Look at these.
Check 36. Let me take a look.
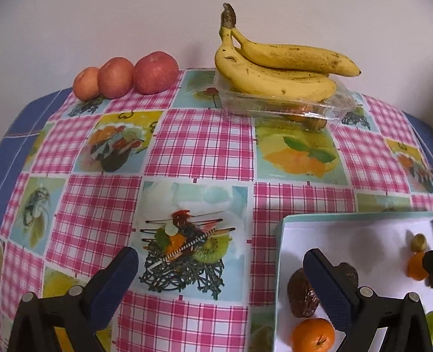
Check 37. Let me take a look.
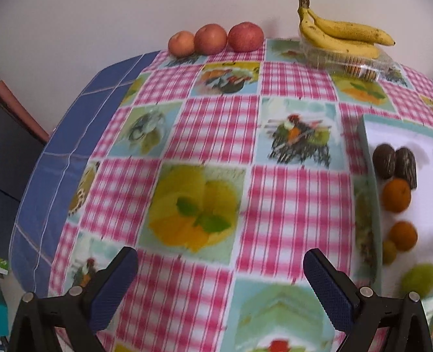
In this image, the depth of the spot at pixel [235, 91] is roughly 304 mm.
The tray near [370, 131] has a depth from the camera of 215 mm.
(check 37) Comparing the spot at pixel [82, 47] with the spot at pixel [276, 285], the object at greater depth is the spot at pixel [82, 47].
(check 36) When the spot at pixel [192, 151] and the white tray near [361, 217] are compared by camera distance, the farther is the spot at pixel [192, 151].
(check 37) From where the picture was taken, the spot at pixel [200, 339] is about 150 mm away.
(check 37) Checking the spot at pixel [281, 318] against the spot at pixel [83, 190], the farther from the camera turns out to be the spot at pixel [83, 190].
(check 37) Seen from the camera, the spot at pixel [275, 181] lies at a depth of 221 mm.
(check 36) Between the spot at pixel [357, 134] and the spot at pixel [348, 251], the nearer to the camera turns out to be the spot at pixel [348, 251].
